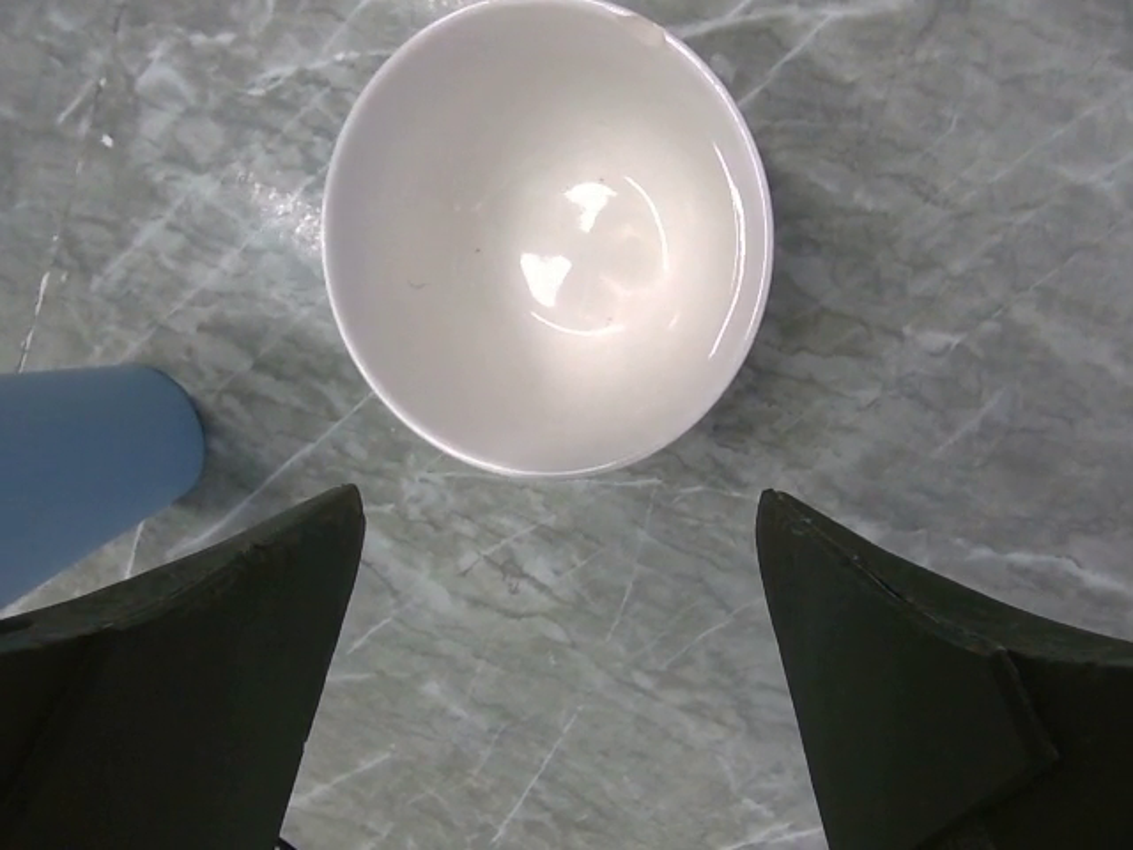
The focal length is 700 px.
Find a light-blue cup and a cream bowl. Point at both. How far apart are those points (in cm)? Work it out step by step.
Light-blue cup: at (100, 443), depth ≈ 23.9 cm
Cream bowl: at (549, 208), depth ≈ 22.1 cm
Offset in the image plane ≈ 17.4 cm
Depth offset = 23.9 − 22.1 = 1.8 cm
Straight-line distance = √(offset in the image plane² + depth offset²) = √(17.4² + 1.8²) = 17.5 cm
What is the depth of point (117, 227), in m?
0.27
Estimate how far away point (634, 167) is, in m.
0.21
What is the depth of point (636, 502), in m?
0.25
